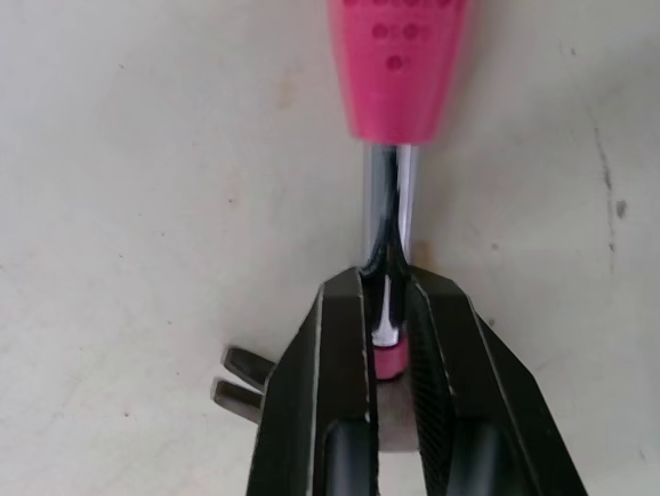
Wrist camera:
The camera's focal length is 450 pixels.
<question>closer to camera: point (46, 481) or point (120, 32)? Tell me briefly.</question>
<answer>Point (120, 32) is closer to the camera.</answer>
<question>Estimate how far from the lens point (598, 136) is. Measure in cm. Tell me briefly.</question>
<answer>The camera is 8.3 cm from point (598, 136).</answer>
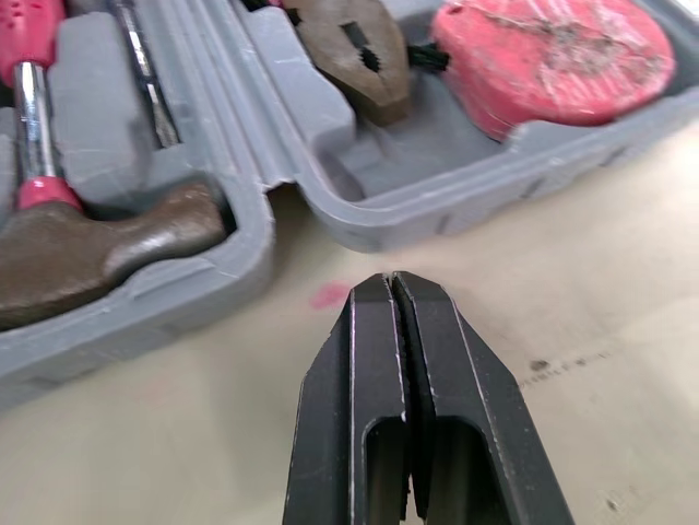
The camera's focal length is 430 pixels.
<question>closer to camera: point (421, 413) or point (289, 70)? Tell me briefly.</question>
<answer>Point (421, 413) is closer to the camera.</answer>
<question>Estimate how far from the lens point (667, 291) is. Measure in cm. Tell me briefly.</question>
<answer>The camera is 9.8 cm from point (667, 291).</answer>
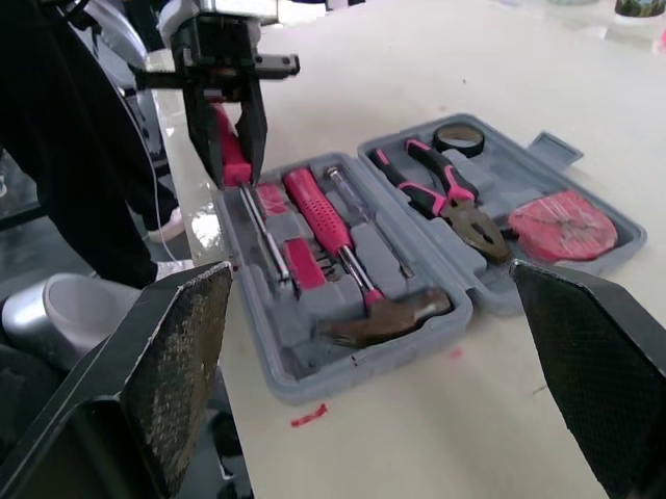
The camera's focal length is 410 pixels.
<question>closer to camera: point (439, 156) or point (314, 323)? Tell me briefly.</question>
<answer>Point (314, 323) is closer to the camera.</answer>
<question>Estimate how far from the lens point (210, 111) is. Measure in cm. Tell me briefly.</question>
<answer>The camera is 26.1 cm from point (210, 111).</answer>
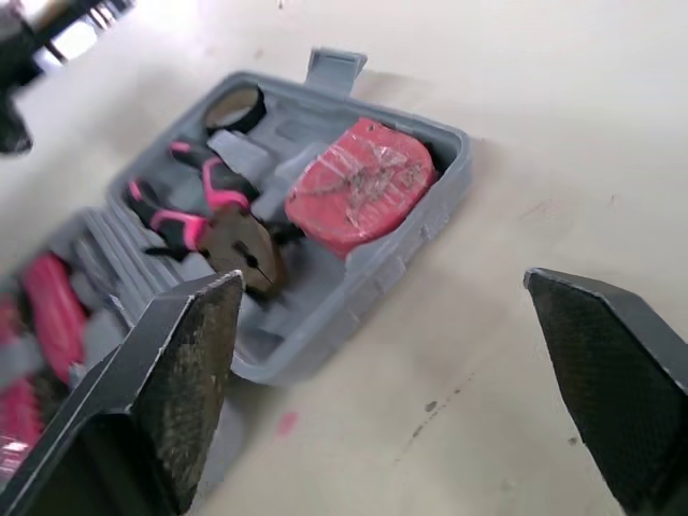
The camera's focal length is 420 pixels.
<question>closer to camera: point (182, 356) or point (299, 449)? Tell me briefly.</question>
<answer>Point (182, 356) is closer to the camera.</answer>
<question>Estimate how far from the lens point (617, 273) is. Measure in cm. Tell me briefly.</question>
<answer>The camera is 11.9 cm from point (617, 273).</answer>
